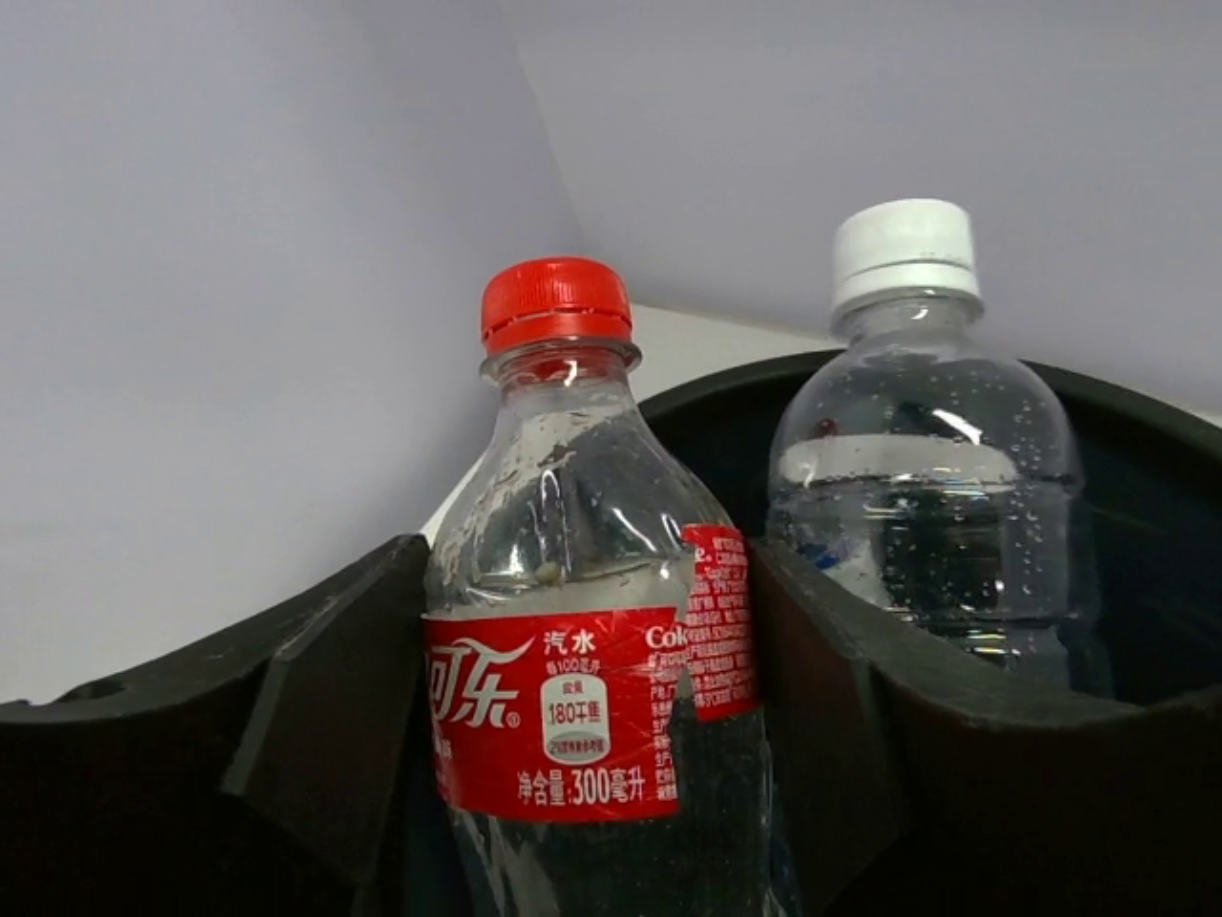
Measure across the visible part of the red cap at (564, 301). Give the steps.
Real size ≈ 2.8 cm
Endpoints: (481, 310), (627, 296)
Size in pixels = √((627 - 481)² + (310 - 296)²) = 147 px
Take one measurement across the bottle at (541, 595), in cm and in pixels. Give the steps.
Real size ≈ 5.3 cm
Endpoints: (428, 605), (745, 579)
Size in pixels = √((745 - 428)² + (605 - 579)²) = 318 px
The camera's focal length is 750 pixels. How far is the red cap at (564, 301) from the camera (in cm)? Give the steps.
Distance from the camera = focal length · real size / size in pixels = 750 · 2.8 / 147 = 14.3 cm
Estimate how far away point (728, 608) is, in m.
0.12
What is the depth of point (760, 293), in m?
0.56
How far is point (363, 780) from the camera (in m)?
0.11
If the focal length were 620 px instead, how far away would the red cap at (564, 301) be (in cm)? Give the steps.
Distance from the camera = focal length · real size / size in pixels = 620 · 2.8 / 147 = 11.8 cm
